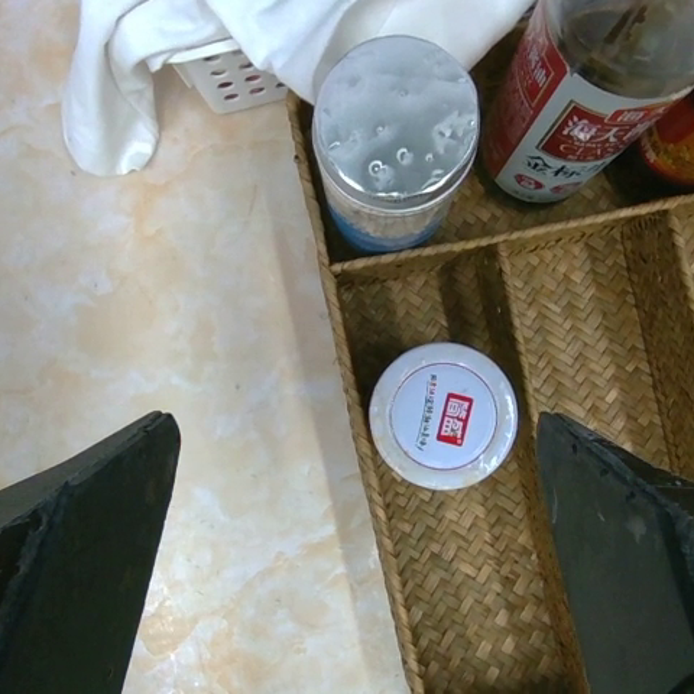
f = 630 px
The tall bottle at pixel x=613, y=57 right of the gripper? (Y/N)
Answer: Y
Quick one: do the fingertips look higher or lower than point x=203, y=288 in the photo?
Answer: lower
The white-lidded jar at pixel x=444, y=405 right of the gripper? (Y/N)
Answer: Y
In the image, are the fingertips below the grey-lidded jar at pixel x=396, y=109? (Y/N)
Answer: Y
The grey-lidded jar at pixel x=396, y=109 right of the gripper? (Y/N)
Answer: Y
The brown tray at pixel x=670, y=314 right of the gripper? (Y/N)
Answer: Y
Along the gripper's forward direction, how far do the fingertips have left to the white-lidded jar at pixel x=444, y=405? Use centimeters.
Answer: around 6.8 cm
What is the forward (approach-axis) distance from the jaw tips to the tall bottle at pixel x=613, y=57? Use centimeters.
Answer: around 11.5 cm
